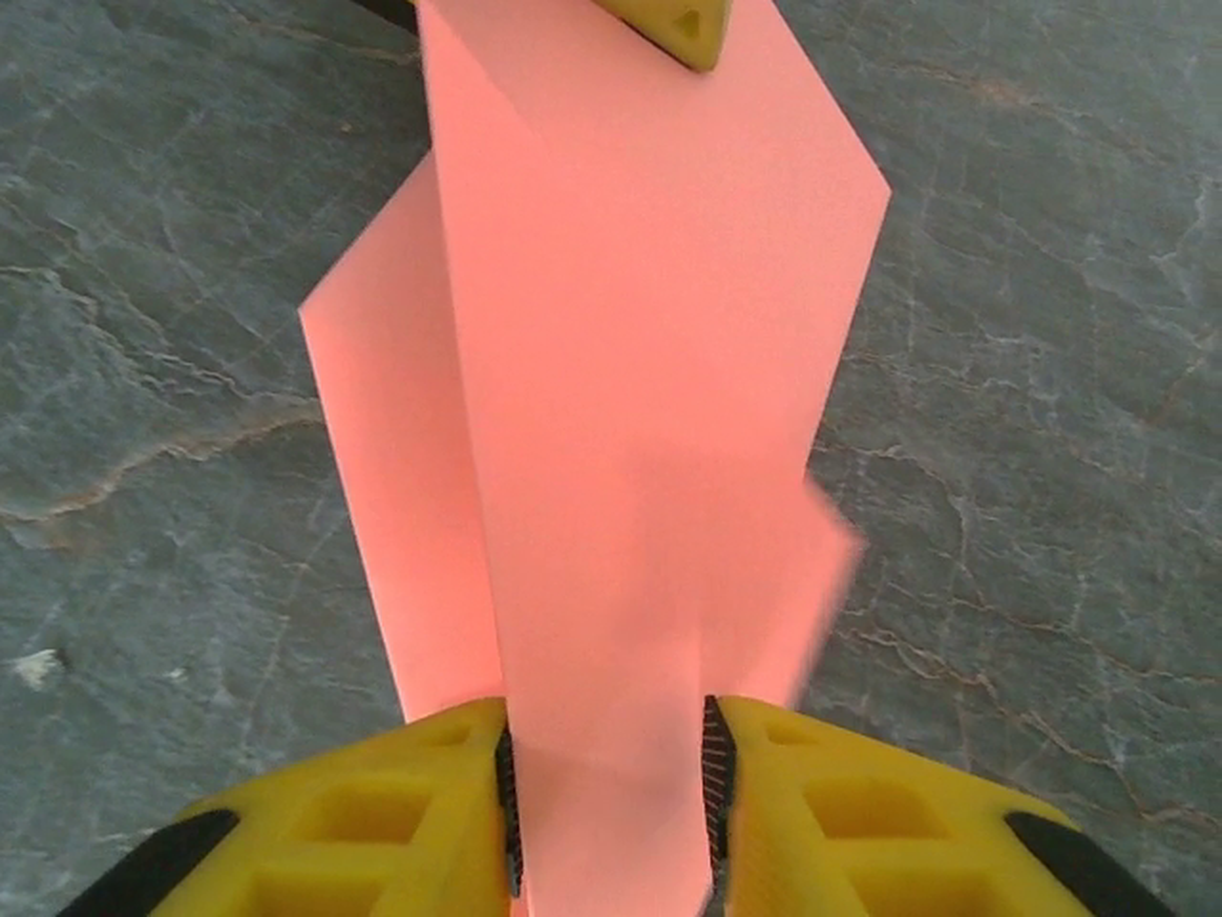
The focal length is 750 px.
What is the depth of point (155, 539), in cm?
11.4
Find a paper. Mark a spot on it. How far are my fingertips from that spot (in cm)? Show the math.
Where the fingertips would meet: pixel (621, 733), depth ~ 9.3 cm
Paper: pixel (655, 520), depth ~ 11.7 cm
Ahead = object depth - fingertip depth = 11.7 - 9.3 = 2.4 cm
Right of the fingertips ~ 0.5 cm
Down from the fingertips ~ -2.4 cm
Total distance = sqrt(ahead**2 + right**2 + down**2) = sqrt(2.4**2 + 0.5**2 + (-2.4)**2) = 3.4 cm
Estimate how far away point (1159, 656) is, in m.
0.137
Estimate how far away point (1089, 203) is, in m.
0.190
